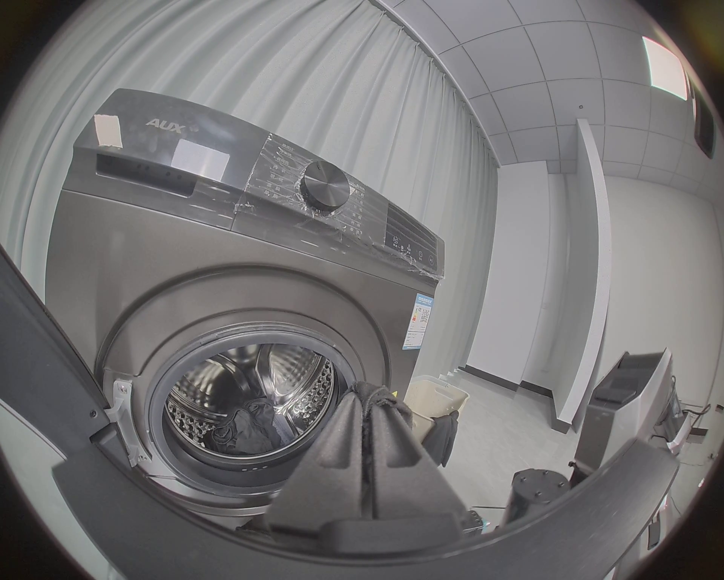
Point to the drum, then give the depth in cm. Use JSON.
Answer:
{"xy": [249, 401], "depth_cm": 46.5}

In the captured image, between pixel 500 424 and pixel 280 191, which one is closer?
pixel 280 191

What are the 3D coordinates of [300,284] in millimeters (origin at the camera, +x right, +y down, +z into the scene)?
(-74, -6, 229)

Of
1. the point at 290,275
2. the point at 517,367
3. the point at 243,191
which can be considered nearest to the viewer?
the point at 243,191

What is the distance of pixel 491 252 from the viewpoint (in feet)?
7.180

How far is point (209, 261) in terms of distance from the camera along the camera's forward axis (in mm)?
159

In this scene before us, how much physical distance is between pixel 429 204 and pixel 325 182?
120.7 centimetres

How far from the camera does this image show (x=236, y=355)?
43.7 centimetres

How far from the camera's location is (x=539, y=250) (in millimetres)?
1804

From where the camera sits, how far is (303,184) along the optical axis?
19.0 centimetres

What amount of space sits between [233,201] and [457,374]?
254.8 cm

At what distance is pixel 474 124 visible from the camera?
1.685 m

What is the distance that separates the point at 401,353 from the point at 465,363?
2.303m

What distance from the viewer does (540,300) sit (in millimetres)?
1733

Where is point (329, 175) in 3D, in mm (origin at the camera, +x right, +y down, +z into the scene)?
(-38, -133, 206)

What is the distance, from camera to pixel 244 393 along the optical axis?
0.462 metres

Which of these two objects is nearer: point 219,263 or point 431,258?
point 219,263

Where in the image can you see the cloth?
(375, 396)

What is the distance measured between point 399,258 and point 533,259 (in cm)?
253.7
